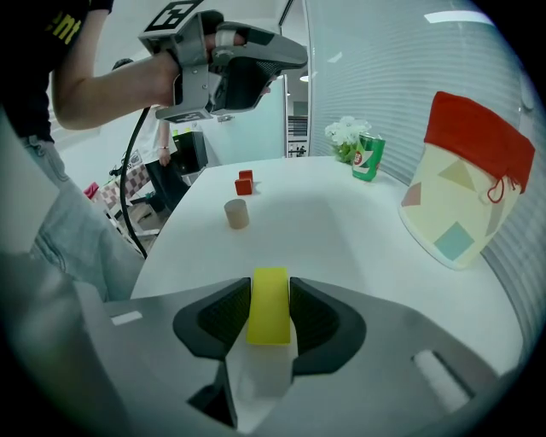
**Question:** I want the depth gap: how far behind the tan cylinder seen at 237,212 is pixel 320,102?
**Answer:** 48.9 cm

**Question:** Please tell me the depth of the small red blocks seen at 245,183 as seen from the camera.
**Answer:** 23.9 cm

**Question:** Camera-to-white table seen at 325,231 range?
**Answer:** 16.3 cm

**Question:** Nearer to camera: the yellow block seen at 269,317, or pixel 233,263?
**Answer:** the yellow block seen at 269,317

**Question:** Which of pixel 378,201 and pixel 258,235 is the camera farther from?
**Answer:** pixel 378,201

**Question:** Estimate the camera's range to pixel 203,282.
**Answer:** 11.8 cm

